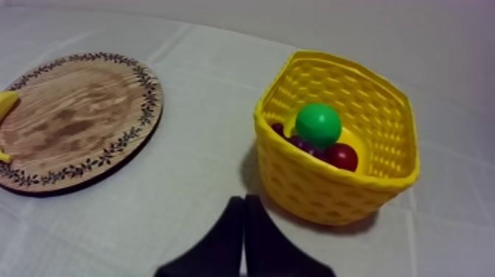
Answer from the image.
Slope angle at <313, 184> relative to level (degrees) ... 82
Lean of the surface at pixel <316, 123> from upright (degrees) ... 51
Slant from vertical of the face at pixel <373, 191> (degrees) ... 6
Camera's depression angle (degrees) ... 45
